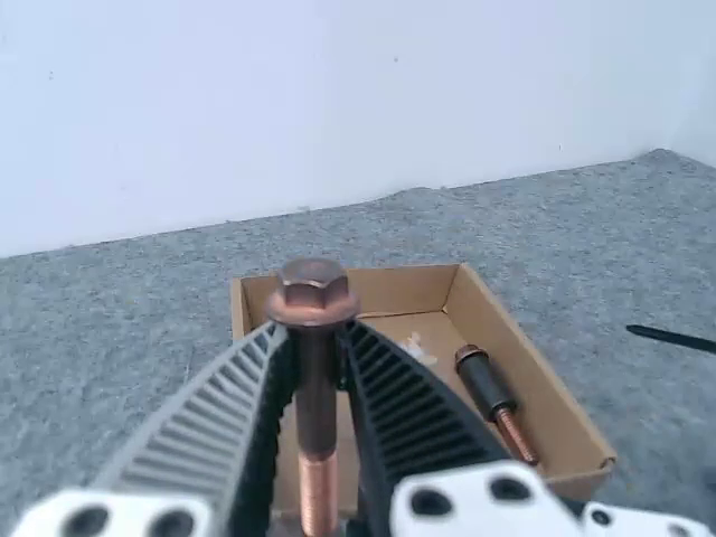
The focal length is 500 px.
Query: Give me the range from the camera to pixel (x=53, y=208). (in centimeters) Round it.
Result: Estimated at 43 centimeters.
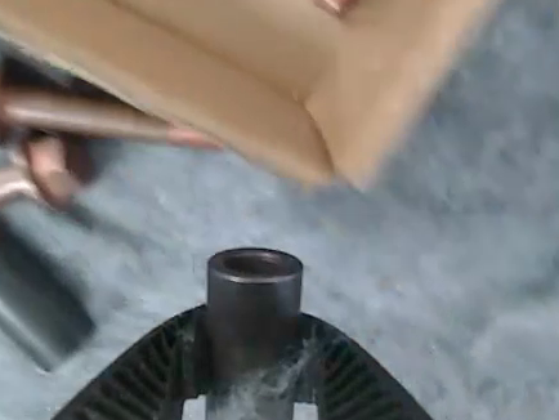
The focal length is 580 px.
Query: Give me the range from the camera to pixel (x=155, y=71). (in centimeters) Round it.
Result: Estimated at 11 centimeters.
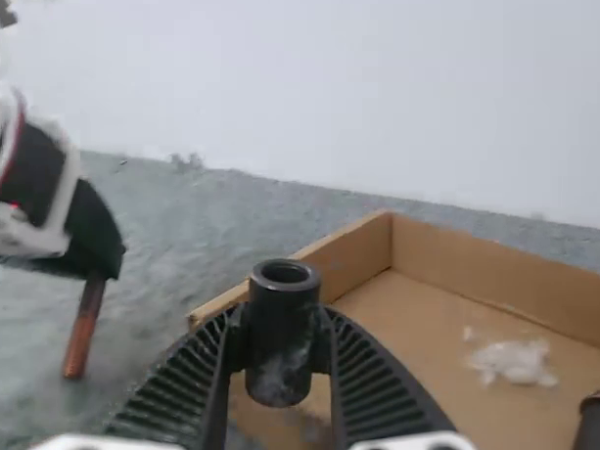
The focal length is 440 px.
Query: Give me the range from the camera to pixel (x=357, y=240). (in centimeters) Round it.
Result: Estimated at 25 centimeters.
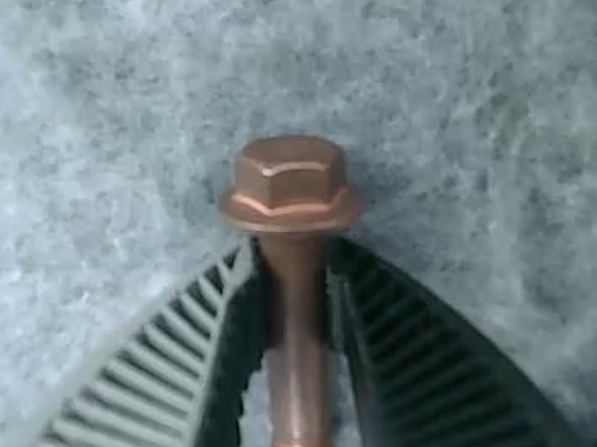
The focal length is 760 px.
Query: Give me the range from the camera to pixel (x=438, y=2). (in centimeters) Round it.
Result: Estimated at 11 centimeters.
